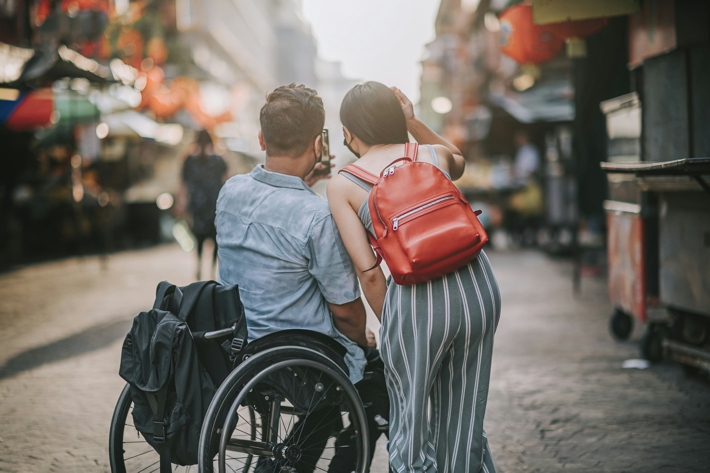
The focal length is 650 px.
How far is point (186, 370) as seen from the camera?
221cm

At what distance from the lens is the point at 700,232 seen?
430 cm

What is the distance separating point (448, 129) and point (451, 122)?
2605 mm

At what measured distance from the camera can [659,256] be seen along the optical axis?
15.9 feet

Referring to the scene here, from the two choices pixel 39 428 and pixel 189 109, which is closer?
pixel 39 428

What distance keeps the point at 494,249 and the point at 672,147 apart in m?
8.80

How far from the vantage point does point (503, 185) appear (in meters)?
14.3

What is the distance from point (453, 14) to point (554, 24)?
34.8m

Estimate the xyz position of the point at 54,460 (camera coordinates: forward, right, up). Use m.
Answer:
(3.47, -1.61, -1.20)

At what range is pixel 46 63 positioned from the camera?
405 inches

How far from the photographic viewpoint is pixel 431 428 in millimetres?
2537

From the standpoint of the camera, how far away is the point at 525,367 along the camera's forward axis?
16.7ft

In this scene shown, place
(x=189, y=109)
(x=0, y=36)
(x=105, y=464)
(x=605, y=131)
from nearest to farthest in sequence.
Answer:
(x=105, y=464), (x=605, y=131), (x=0, y=36), (x=189, y=109)

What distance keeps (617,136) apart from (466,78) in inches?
1108

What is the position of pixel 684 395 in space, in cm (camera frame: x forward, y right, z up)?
(430, 219, -106)

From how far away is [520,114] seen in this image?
41.8 ft

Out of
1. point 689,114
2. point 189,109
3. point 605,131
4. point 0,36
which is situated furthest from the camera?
point 189,109

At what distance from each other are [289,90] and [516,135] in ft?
49.6

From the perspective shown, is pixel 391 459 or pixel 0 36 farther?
pixel 0 36

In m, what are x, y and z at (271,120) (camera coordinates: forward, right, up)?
(2.49, -0.32, 0.44)

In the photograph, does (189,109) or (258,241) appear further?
(189,109)

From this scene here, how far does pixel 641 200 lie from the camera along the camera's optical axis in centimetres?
507

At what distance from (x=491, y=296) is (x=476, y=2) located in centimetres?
2718
